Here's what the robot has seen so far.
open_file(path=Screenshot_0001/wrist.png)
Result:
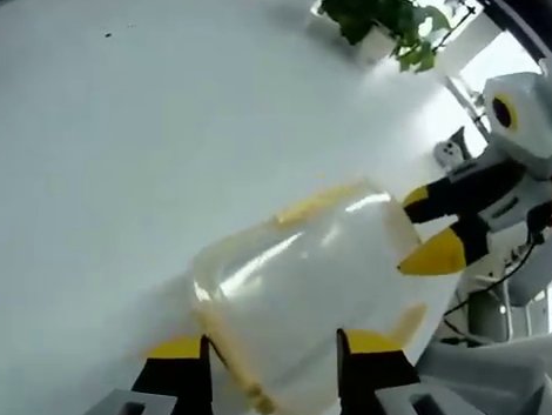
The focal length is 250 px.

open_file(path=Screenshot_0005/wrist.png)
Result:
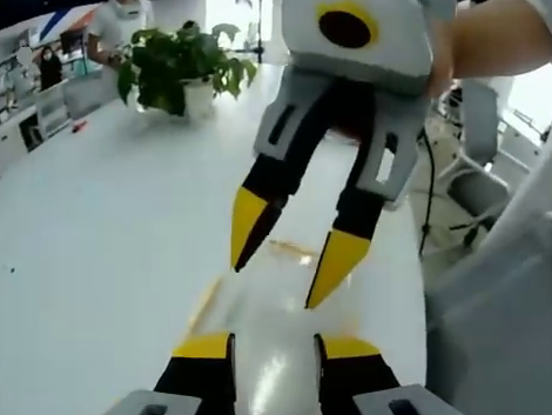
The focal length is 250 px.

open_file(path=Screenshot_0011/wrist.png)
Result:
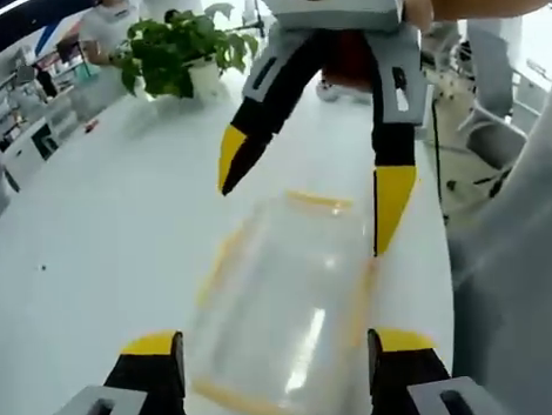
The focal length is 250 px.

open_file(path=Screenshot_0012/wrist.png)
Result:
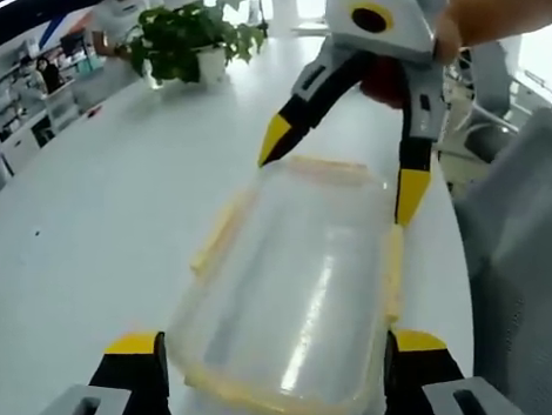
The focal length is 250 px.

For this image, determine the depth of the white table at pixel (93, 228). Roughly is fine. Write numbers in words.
Two hundred seventy millimetres
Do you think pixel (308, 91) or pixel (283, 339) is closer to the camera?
Pixel (283, 339)
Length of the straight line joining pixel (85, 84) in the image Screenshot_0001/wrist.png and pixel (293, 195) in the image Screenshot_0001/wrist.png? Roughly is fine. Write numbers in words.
Two hundred seventy-five millimetres
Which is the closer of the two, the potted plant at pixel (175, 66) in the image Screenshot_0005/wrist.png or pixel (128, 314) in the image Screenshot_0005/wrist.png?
Pixel (128, 314) in the image Screenshot_0005/wrist.png
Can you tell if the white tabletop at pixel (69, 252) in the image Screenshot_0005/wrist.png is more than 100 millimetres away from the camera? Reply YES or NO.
YES
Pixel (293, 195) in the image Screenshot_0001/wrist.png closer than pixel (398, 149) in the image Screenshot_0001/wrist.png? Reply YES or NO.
YES
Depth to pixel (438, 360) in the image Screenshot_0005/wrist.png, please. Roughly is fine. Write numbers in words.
One hundred ninety-three millimetres
